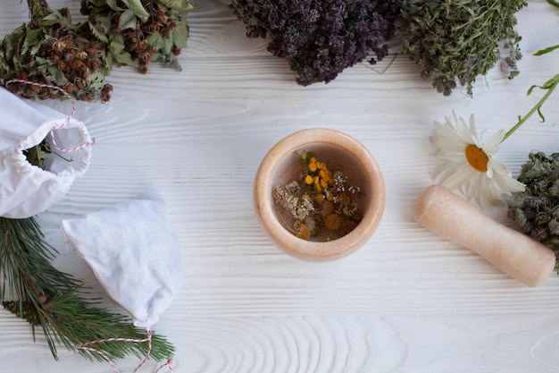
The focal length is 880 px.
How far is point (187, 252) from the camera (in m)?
0.693
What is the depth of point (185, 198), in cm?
69.9
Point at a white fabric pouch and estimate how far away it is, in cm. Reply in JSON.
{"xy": [131, 253], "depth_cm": 65.9}
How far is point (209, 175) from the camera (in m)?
0.701
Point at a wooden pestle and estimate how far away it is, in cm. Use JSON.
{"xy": [485, 235], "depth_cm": 67.3}
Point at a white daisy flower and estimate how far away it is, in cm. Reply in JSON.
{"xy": [472, 162], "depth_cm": 67.6}
